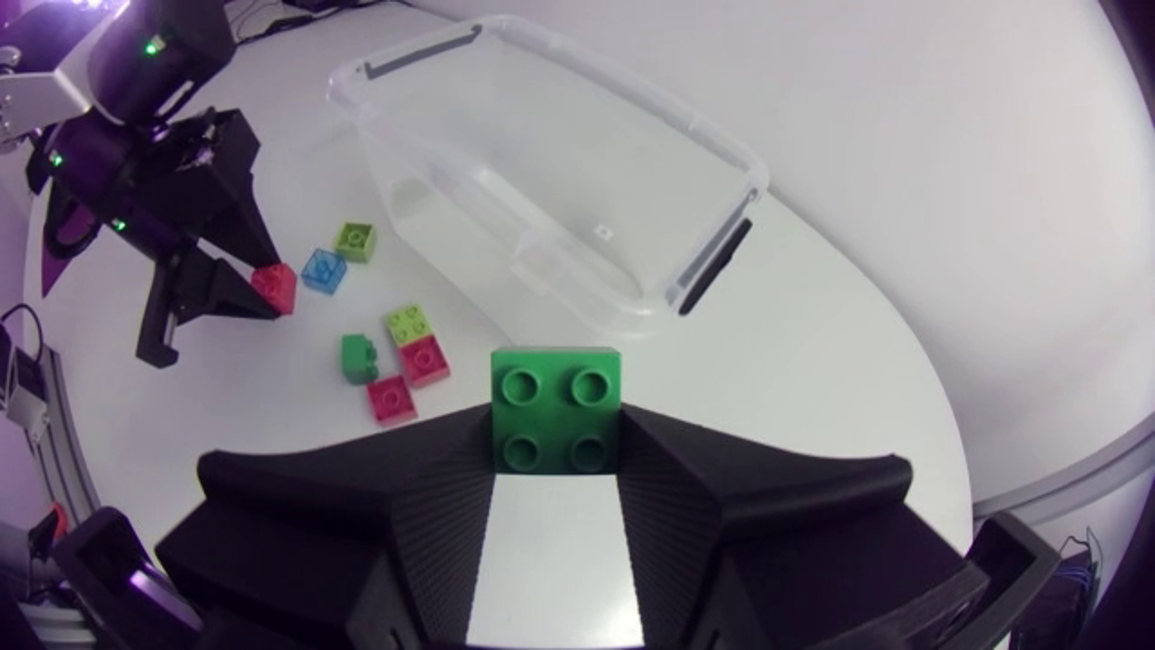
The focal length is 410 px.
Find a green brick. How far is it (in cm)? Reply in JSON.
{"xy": [558, 414], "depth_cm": 9.6}
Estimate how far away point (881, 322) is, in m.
0.457
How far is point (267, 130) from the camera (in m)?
0.426
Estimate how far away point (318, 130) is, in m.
0.438
